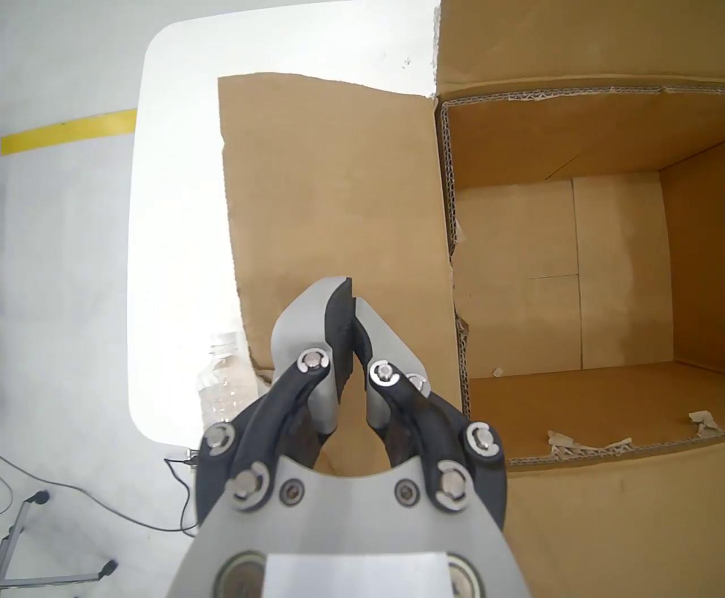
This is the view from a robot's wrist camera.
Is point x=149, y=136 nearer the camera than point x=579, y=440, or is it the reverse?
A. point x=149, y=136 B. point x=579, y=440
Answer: B
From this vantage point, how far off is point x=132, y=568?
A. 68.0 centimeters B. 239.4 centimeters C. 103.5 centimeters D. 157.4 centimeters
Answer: C
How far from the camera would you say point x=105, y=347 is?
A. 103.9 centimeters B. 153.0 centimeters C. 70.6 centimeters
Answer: A
